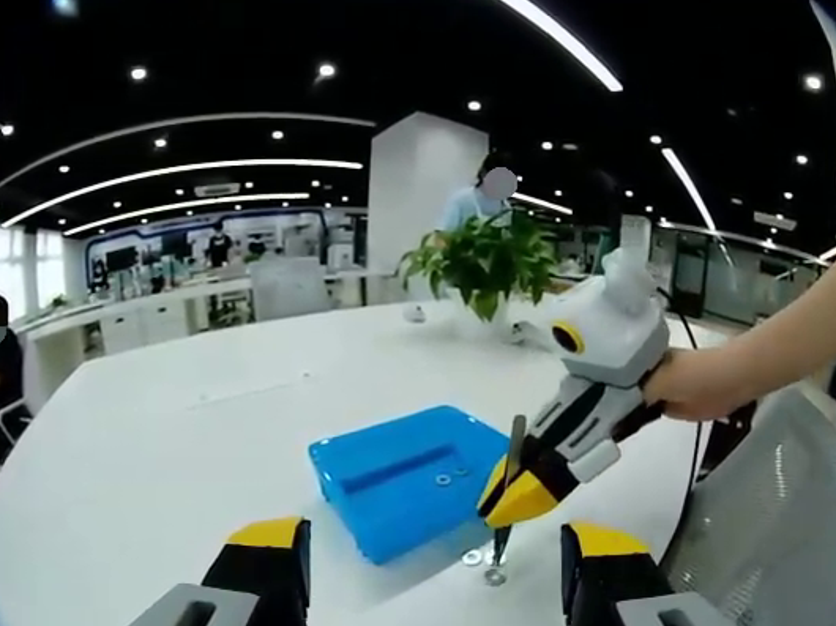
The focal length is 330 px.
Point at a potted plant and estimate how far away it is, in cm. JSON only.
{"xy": [485, 262], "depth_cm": 69.8}
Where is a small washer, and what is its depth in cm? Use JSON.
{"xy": [496, 576], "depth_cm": 21.4}
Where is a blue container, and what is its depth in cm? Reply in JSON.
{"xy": [390, 499], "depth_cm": 29.4}
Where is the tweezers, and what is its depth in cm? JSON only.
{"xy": [516, 443], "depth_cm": 21.4}
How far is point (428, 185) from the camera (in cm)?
283.5
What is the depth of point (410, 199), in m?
2.852
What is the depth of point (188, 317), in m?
2.043
